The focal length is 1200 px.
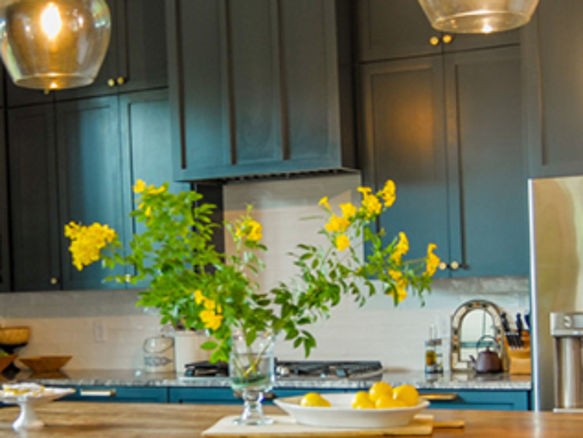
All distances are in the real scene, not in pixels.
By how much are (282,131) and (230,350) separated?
2.28 m

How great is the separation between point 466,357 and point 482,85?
126 cm

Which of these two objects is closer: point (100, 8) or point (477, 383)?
point (100, 8)

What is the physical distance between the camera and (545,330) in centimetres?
500

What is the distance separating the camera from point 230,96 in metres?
5.74

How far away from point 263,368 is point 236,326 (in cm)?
18

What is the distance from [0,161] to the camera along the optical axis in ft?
20.9

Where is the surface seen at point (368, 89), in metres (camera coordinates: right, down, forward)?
(0.35, -0.59, 5.67)

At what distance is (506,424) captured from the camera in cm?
354

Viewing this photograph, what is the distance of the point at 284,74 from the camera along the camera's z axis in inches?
221

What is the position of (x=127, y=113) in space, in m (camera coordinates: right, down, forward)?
(-0.84, -0.54, 6.19)

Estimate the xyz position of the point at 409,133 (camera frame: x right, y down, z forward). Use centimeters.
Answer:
(53, -38, 559)

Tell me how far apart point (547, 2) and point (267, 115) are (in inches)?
52.3

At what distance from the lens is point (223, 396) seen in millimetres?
5526

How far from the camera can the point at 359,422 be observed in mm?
3353

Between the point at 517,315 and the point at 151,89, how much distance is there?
2.13m

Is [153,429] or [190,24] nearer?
[153,429]

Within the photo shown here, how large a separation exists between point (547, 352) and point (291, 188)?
1659 millimetres

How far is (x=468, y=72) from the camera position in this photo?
5.50 meters

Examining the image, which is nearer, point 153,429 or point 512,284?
point 153,429

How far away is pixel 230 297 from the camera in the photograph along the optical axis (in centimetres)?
343
